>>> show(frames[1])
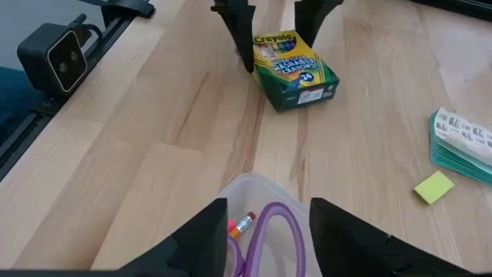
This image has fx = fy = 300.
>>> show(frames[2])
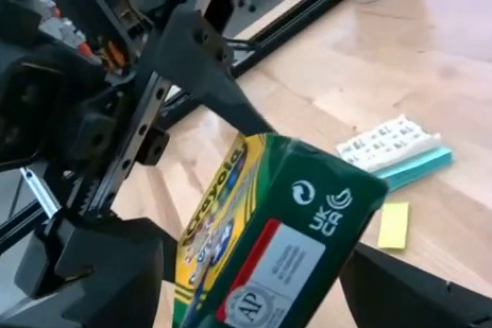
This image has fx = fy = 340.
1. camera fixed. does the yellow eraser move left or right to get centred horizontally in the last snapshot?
left
